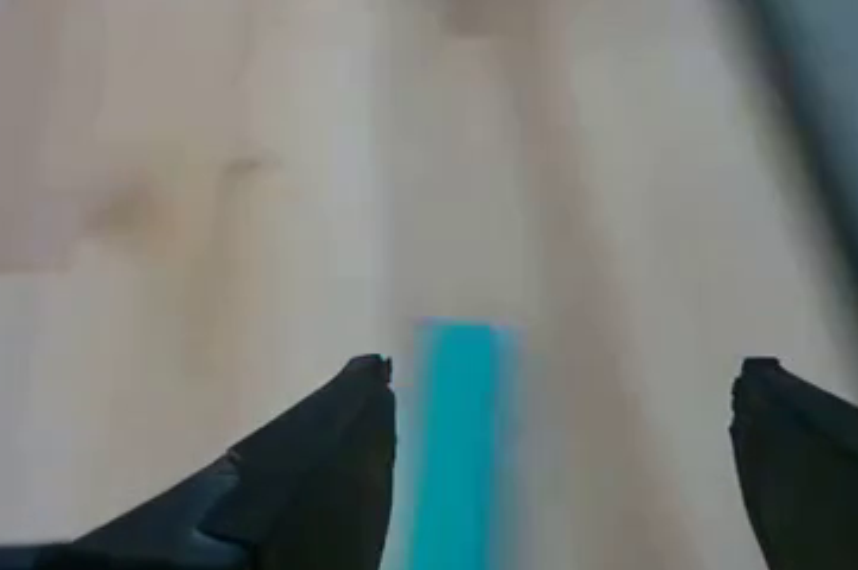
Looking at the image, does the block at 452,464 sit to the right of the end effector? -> No.
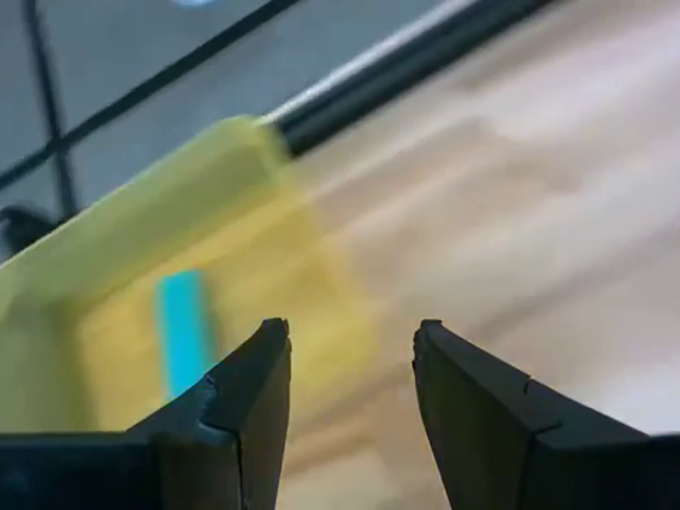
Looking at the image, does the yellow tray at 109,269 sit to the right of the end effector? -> No.
